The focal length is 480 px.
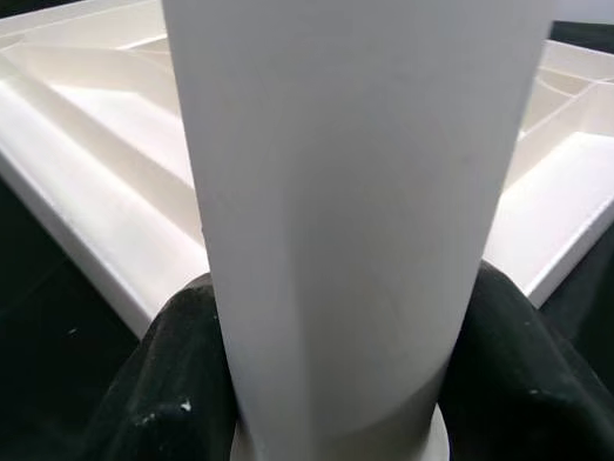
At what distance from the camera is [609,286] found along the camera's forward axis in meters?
0.183

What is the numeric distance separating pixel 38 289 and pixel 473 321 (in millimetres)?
161

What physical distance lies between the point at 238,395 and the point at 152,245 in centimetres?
11.6

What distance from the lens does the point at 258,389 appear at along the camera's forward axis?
0.213ft

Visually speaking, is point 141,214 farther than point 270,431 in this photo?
Yes

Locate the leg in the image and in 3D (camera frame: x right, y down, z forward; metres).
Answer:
[346,198], at (0.004, -0.003, 0.052)

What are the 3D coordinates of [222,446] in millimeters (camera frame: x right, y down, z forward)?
(-12, 30, 65)

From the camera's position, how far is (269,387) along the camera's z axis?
0.209 feet

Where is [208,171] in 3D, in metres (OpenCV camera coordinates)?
(-0.012, -0.007, 0.056)

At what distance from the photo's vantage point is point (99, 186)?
200mm

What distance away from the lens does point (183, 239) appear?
0.583 feet

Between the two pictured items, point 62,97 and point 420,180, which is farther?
point 62,97

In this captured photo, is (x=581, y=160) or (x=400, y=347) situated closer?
(x=400, y=347)

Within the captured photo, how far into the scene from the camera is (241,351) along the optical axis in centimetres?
6.3

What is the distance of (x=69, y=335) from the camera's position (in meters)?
0.155

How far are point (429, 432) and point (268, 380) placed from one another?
0.097 ft

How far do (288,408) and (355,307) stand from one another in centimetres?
2.0

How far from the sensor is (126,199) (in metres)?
0.195
